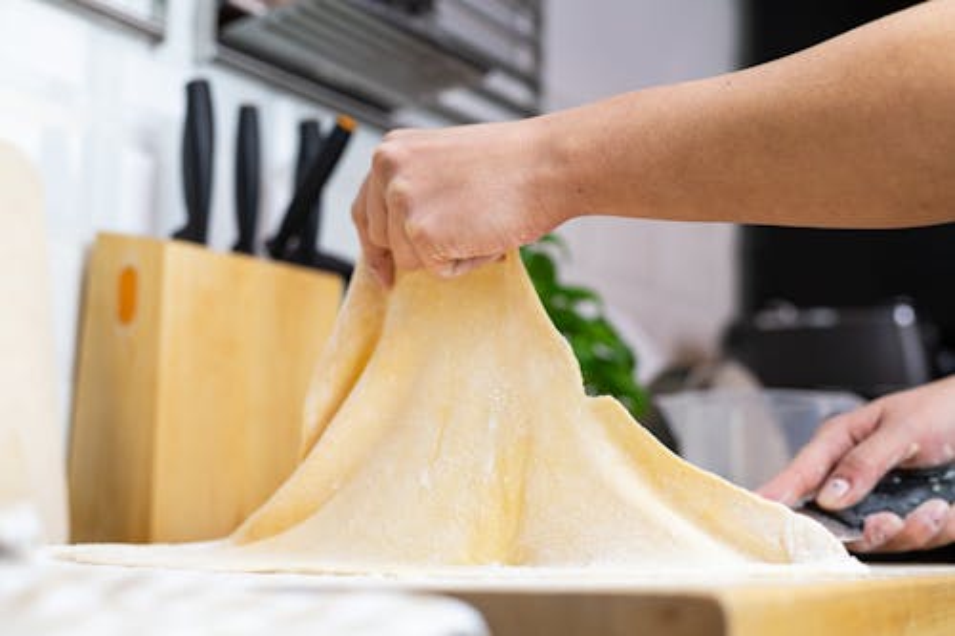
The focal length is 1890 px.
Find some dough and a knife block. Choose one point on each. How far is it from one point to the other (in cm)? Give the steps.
Dough: pixel (482, 455), depth ≈ 101.8 cm
Knife block: pixel (188, 388), depth ≈ 125.6 cm
Offset across the image ≈ 19.7 cm
Depth offset = 125.6 - 101.8 = 23.8 cm
Straight-line distance = √(offset across the image² + depth offset²) = √(19.7² + 23.8²) = 30.9 cm
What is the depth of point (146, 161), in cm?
135.4
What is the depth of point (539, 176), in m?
0.998
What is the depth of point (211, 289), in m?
1.275
